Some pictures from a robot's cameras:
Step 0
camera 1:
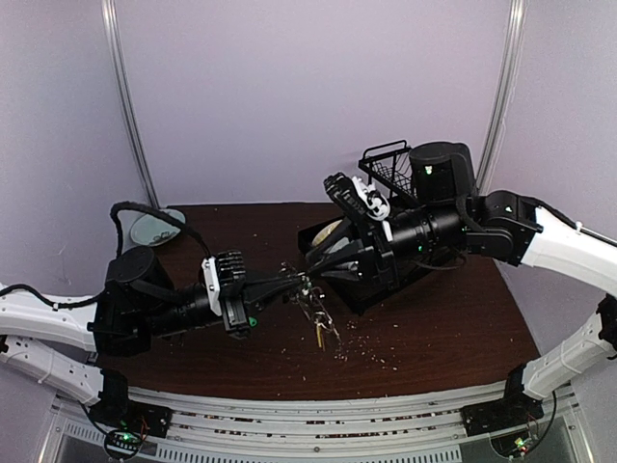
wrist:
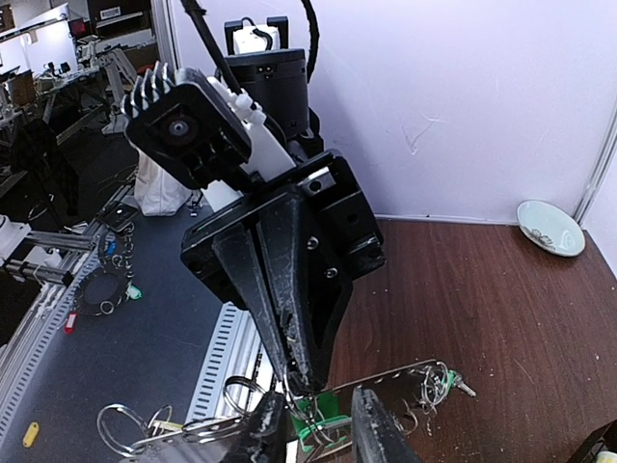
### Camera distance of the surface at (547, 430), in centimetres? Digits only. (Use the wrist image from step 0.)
33.4

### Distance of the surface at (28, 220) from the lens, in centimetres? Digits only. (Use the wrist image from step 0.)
169.4

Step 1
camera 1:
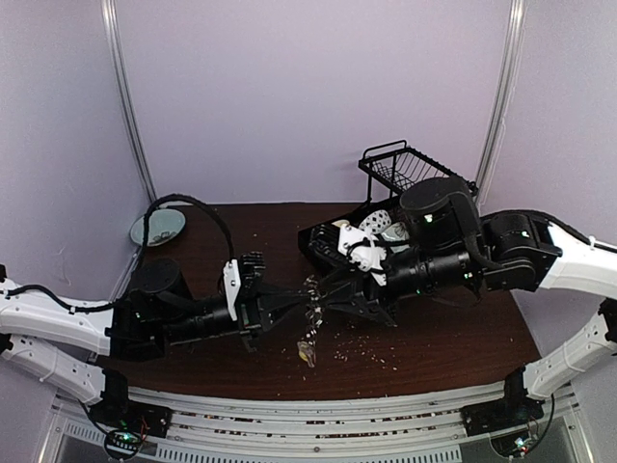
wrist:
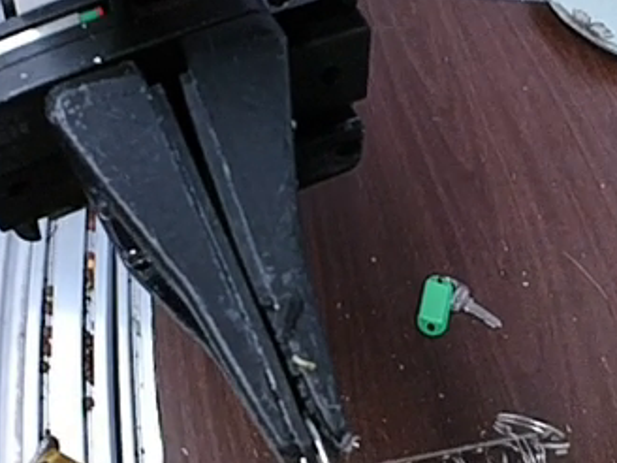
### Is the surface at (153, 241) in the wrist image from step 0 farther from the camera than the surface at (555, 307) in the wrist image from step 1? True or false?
True.

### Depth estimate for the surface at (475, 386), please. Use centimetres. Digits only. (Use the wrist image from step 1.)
43.7

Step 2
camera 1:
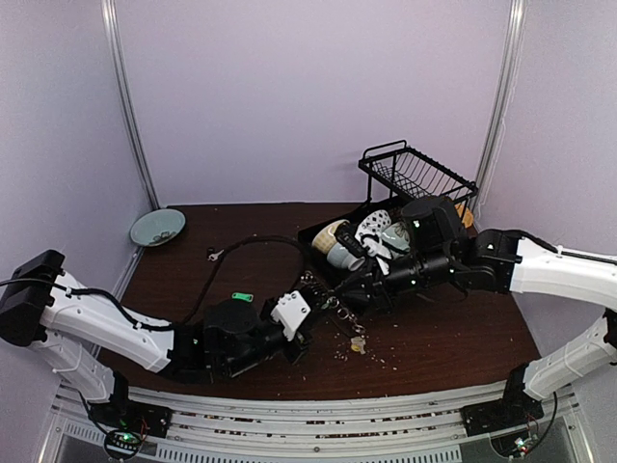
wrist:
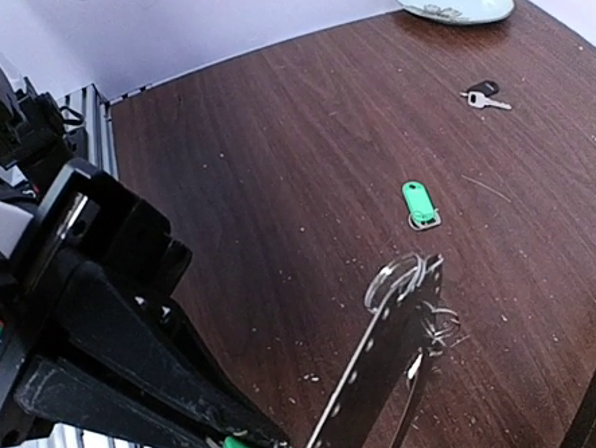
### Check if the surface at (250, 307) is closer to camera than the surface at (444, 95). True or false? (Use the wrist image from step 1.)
True.

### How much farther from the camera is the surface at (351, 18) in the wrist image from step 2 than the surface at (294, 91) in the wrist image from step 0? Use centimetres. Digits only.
52.7

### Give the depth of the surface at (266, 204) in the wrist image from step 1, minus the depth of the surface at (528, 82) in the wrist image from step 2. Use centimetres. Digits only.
-40.9

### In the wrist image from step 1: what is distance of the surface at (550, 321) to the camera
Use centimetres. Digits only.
47.5

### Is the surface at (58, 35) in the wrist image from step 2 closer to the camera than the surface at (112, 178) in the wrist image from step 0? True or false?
True.

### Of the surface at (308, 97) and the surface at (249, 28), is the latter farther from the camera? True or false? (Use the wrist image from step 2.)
True.

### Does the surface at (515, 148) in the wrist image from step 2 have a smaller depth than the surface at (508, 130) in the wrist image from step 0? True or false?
True.

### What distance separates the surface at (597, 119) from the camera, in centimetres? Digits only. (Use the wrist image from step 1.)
61.1

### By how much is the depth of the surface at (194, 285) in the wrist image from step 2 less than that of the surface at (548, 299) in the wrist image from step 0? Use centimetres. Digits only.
11.6

